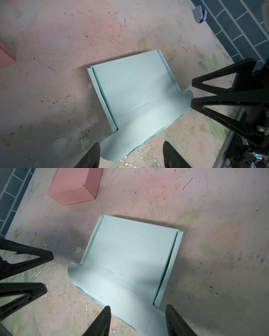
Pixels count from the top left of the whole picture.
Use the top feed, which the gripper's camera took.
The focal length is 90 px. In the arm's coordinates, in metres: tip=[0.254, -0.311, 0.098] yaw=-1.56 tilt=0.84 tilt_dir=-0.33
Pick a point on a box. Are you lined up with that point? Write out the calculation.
Box: pixel (135, 93)
Going straight down, the gripper lands at: (118, 139)
Gap right in the picture ≈ 0.027 m
Gap up in the picture ≈ 0.068 m
Picture right, in the arm's axes = (cos(yaw), sin(yaw)) = (cos(-1.56), sin(-1.56)) = (0.011, -1.000)
Picture up, in the arm's axes = (-sin(yaw), cos(yaw)) = (1.000, 0.011)
Move = gap right * picture right + gap up * picture up = 0.027 * (0.011, -1.000) + 0.068 * (1.000, 0.011) = (0.068, -0.026) m
New position = tip + move = (0.254, -0.311) + (0.068, -0.026) = (0.322, -0.337) m
Length of the move = sqrt(0.068^2 + (-0.026)^2) = 0.073 m
Lined up (within 0.02 m)? 0.073 >= 0.02, so no
